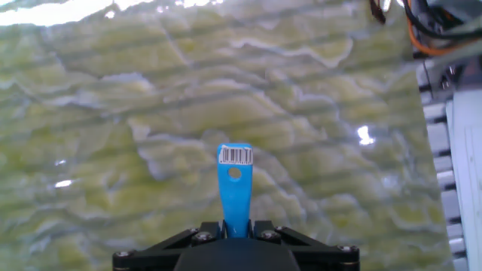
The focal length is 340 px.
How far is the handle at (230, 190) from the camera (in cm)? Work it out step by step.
True size ≈ 1.5 cm
Edge pixels: (219, 190), (251, 190)
Apparent size = 251 − 219 = 32 px
Depth = focal length × true size / apparent size = 340 × 1.5 / 32 = 15.9 cm
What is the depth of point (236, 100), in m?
0.396
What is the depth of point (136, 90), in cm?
39.6
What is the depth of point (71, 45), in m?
0.396
